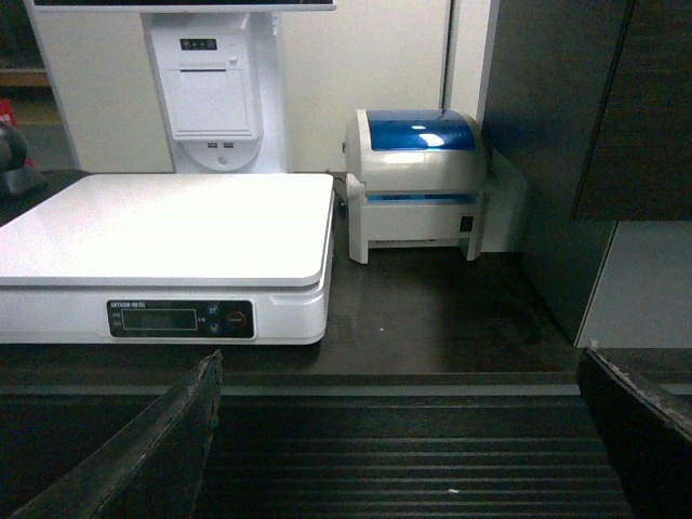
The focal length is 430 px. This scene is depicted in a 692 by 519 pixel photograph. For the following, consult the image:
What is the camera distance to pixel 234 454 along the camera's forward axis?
0.44 m

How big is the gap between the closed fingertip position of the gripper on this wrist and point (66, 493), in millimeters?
64

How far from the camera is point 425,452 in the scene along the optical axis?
1.451 feet

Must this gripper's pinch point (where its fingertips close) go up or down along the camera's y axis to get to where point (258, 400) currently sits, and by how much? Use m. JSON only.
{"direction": "down", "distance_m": 0.101}

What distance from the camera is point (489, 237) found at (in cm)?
57.6

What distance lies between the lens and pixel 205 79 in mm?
581

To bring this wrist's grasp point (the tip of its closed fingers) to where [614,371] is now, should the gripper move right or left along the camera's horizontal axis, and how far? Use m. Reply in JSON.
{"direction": "right", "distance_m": 0.043}

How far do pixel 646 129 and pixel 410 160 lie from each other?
0.872 ft

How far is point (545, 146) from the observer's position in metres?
0.34

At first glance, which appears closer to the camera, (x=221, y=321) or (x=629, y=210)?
(x=629, y=210)

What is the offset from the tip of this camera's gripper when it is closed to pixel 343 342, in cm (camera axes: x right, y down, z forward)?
(-2.1, 5.1, 33.1)

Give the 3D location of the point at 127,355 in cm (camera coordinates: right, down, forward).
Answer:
(-21.4, 8.2, 40.7)

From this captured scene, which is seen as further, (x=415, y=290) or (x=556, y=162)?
(x=415, y=290)

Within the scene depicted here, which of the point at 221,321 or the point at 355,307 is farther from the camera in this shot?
the point at 355,307

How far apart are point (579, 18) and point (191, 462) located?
1.117 feet

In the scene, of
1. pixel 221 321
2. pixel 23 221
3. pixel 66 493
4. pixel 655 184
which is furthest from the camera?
pixel 23 221

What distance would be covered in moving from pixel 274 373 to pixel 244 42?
429 mm

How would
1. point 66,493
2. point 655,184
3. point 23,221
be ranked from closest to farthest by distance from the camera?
point 66,493 → point 655,184 → point 23,221

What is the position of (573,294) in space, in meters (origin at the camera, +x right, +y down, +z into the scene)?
(0.211, 0.026, 0.422)

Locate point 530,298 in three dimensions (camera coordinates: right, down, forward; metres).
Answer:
(0.199, 0.035, 0.498)

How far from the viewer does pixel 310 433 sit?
1.403 ft

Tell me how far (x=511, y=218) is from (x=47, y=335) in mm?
522

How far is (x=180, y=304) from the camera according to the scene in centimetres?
37.4

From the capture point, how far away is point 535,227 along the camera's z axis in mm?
520

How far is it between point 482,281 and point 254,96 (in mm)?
397

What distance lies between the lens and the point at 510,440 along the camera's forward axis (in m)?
0.44

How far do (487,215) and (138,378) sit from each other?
17.00 inches
